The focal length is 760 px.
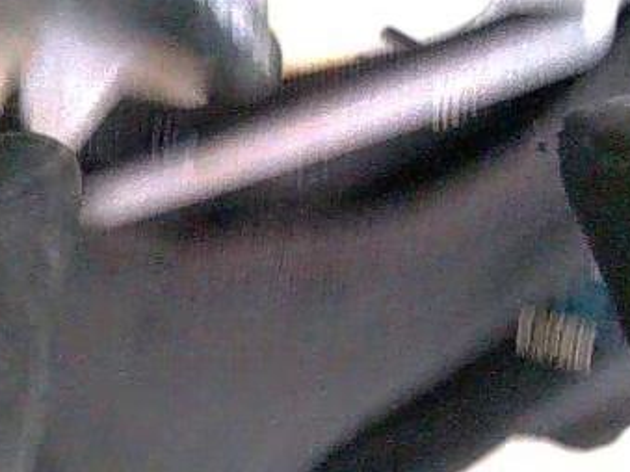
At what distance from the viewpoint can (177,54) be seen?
13.8cm

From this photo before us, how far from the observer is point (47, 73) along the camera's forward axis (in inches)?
5.51

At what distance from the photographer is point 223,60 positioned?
0.14 m

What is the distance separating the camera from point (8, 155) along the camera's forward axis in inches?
3.36

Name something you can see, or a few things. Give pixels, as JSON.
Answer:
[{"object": "hanger bar", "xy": [378, 125]}]

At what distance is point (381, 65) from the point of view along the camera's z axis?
0.15 meters

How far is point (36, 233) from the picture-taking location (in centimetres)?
7.8

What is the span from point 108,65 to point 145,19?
15 mm

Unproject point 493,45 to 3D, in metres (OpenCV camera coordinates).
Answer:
(0.035, -0.038, 0.146)

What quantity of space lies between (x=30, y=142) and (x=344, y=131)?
7.0 centimetres

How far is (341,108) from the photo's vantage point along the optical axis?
0.479 feet

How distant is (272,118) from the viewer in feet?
0.48

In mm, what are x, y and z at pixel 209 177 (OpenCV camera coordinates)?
(-21, -12, 148)

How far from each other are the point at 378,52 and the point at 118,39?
51 mm
